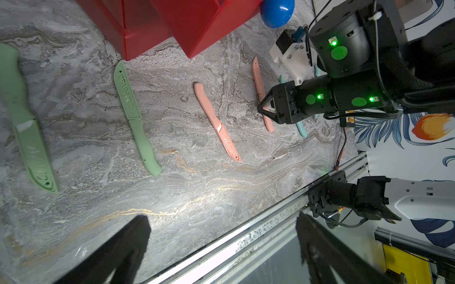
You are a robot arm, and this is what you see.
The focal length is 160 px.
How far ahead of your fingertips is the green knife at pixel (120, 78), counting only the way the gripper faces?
About 7.3 inches, forward only.
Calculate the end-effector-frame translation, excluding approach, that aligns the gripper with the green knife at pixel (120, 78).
Needs 6.0 inches to the left and 2.0 inches up to point at the green knife at pixel (120, 78).
